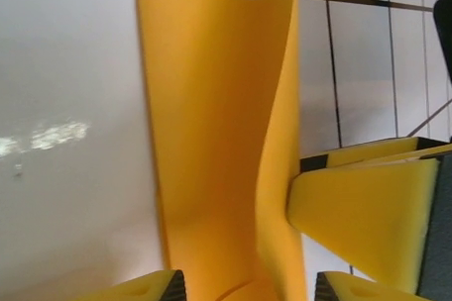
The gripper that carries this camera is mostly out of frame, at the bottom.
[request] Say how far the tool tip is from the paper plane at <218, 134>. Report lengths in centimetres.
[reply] 5.1 centimetres
